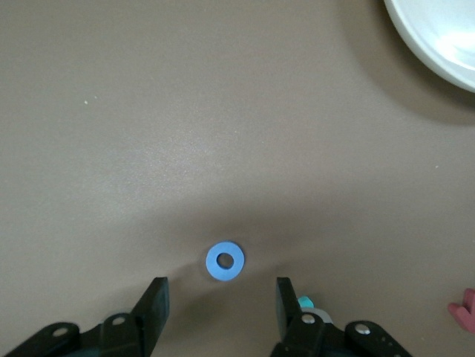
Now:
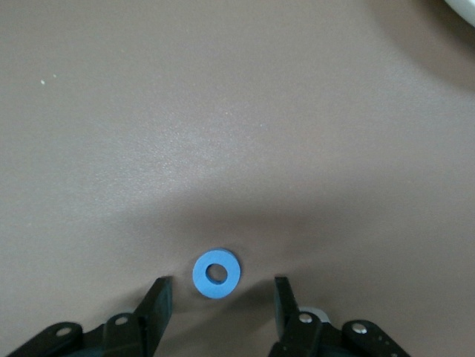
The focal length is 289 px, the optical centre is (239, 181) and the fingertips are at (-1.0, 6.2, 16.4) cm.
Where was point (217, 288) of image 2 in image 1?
[225, 273]
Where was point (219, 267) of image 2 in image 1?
[227, 255]
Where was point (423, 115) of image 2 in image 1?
[392, 137]
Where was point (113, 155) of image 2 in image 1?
[142, 163]
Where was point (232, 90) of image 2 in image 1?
[240, 113]
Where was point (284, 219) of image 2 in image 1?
[280, 218]
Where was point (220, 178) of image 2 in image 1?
[229, 184]
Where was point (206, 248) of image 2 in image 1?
[217, 240]
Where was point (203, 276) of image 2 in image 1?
[214, 262]
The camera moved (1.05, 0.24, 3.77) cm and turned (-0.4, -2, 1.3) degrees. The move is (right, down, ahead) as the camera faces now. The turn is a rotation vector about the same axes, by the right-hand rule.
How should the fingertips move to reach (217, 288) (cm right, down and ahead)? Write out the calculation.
In image 1: (225, 273)
Lens distortion: small
Without the rotation = (225, 273) rotated by (0.4, 2, -1.3) degrees = (237, 271)
Shift in x = 237 - 217 = 20 px
Pixels from centre = 237 - 239 = -2 px
Depth = (focal length * move right - pixels from centre * move ahead) / shift = (289 * 1.05 - (-2) * 3.77) / 20 = (303.45 - (-7.54)) / 20 = 310.99 / 20 = 15.5 cm
Right of the camera = (x - centre x) * depth / focal length = (217 - 239) * 15.5 / 289 = -1.2 cm
Down from the camera = (y - centre y) * depth / focal length = (288 - 181) * 15.5 / 289 = 5.7 cm
Offset = (right, down, depth) - fingertips = (-1.2, 5.7, 15.5) - (-1.0, 6.2, 16.4) = (-0.2, -0.5, -0.9) cm
If I closed now, would that point be between the fingertips? yes
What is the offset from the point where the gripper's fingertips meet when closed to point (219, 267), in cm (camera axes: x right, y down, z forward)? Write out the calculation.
In image 1: (227, 255)
Lens distortion: small
Without the rotation = (227, 255) rotated by (0.4, 2, -1.3) degrees = (239, 253)
Shift in x = 239 - 219 = 20 px
Pixels from centre = 239 - 239 = 0 px
Depth = (focal length * move right - pixels from centre * move ahead) / shift = (289 * 1.05 - 0 * 3.77) / 20 = (303.45 - 0) / 20 = 303.45 / 20 = 15.2 cm
Right of the camera = (x - centre x) * depth / focal length = (219 - 239) * 15.2 / 289 = -1.1 cm
Down from the camera = (y - centre y) * depth / focal length = (267 - 181) * 15.2 / 289 = 4.5 cm
Offset = (right, down, depth) - fingertips = (-1.1, 4.5, 15.2) - (-1.0, 6.2, 16.4) = (-0.1, -1.7, -1.2) cm
If I closed now, would that point be between the fingertips? no
